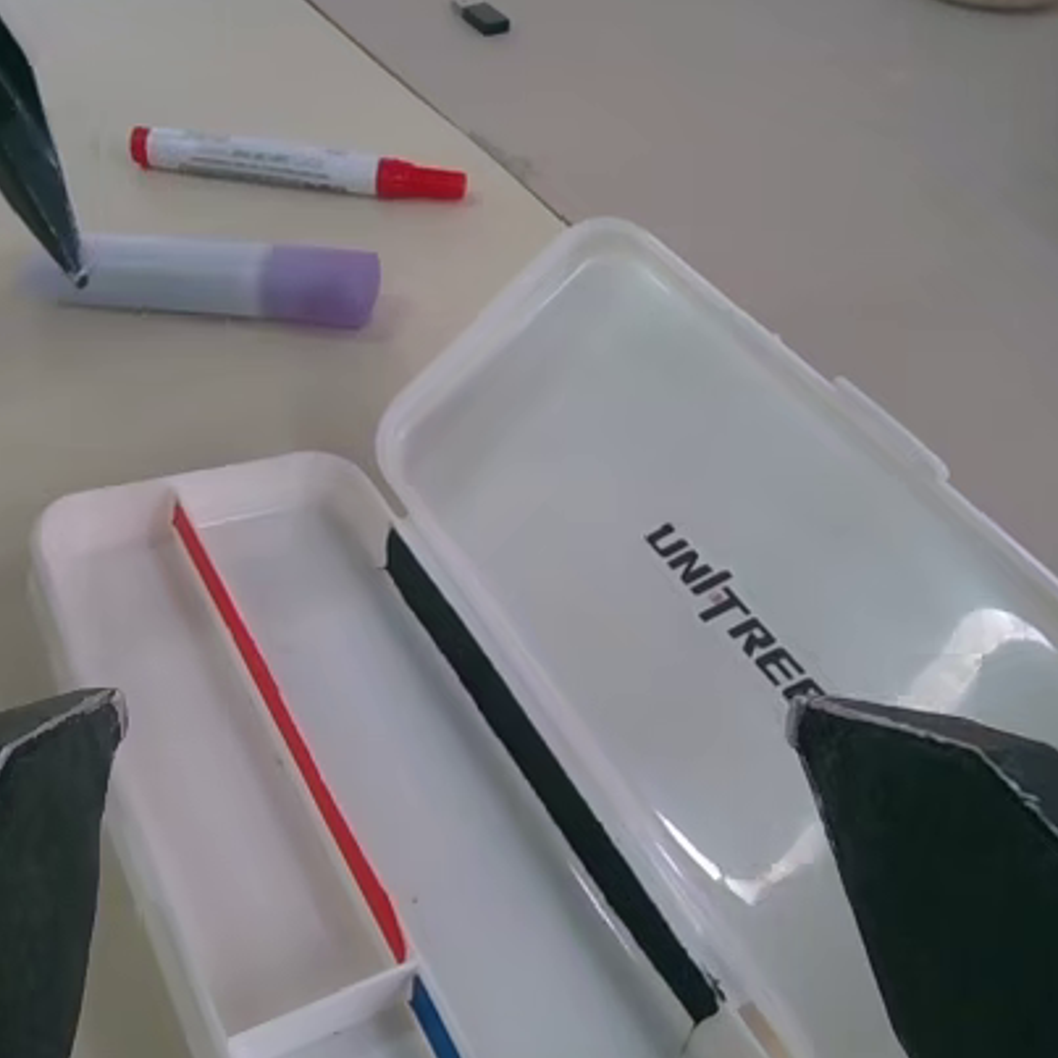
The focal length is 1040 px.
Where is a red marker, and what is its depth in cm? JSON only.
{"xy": [297, 166], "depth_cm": 37.3}
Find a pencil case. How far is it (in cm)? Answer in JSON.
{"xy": [418, 770], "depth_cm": 22.4}
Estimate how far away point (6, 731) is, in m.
0.080
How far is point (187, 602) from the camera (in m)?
0.255
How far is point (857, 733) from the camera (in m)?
0.091
